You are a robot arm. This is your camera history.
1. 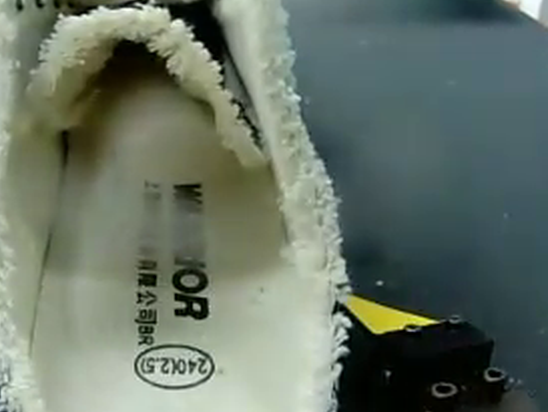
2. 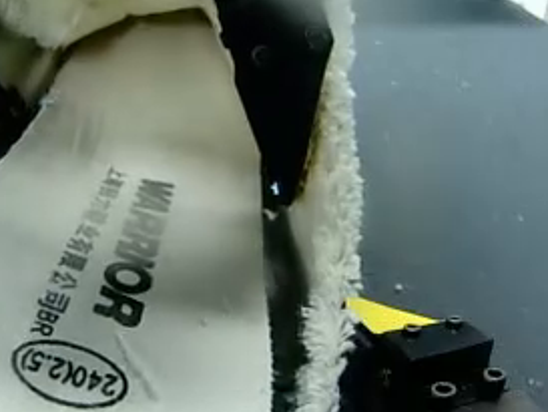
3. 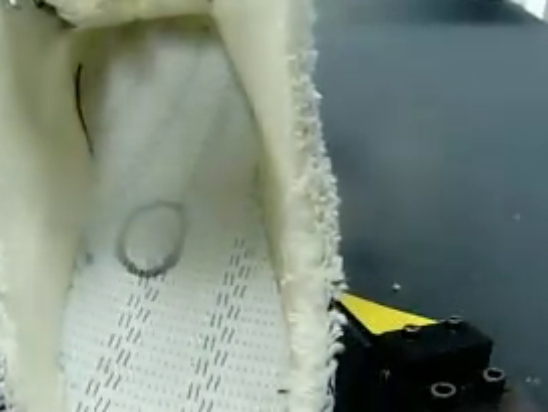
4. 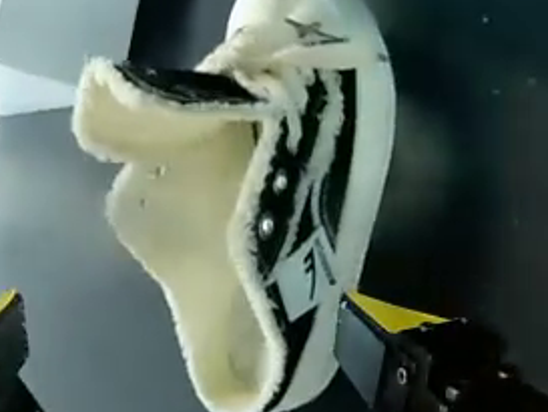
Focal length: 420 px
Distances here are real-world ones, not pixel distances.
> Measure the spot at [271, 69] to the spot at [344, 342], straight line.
0.114 m
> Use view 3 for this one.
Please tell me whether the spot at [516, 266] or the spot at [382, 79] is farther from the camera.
The spot at [382, 79]
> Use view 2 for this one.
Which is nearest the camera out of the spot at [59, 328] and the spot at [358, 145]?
The spot at [59, 328]
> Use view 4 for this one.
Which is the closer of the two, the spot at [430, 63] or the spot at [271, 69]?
The spot at [271, 69]
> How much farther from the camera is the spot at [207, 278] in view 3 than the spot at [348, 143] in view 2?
0.036 m
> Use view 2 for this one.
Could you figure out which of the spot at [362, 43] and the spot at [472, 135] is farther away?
The spot at [362, 43]
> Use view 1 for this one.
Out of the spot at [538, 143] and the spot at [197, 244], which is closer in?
The spot at [197, 244]
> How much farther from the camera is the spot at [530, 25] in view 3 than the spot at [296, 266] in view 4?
0.189 m
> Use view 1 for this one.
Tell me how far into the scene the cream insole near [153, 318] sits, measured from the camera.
0.093 m
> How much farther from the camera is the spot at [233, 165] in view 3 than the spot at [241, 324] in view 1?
0.067 m
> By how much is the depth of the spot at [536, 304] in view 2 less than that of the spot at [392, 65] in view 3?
0.121 m
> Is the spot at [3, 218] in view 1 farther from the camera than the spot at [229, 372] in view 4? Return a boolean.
False
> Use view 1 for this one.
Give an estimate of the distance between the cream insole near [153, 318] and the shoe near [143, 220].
0.031 m
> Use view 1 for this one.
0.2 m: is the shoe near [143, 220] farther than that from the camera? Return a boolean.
False
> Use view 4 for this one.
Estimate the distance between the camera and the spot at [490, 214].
0.192 m
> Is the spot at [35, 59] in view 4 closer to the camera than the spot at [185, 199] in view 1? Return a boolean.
False
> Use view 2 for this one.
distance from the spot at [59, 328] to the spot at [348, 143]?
0.068 m
